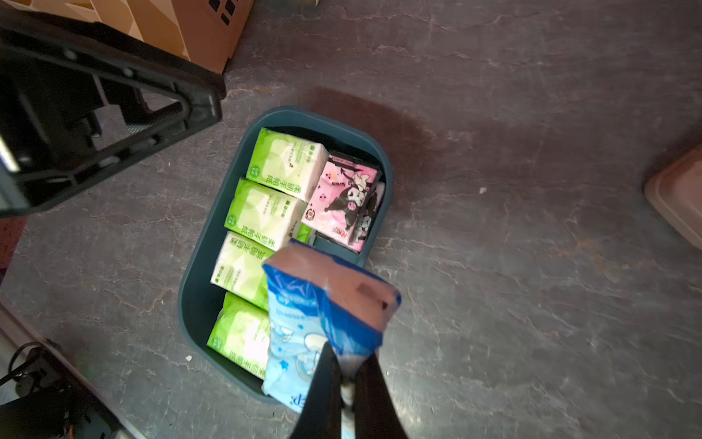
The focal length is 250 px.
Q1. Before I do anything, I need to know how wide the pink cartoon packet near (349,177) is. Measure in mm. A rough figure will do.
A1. 50

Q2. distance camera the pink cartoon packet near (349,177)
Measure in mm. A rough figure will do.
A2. 223

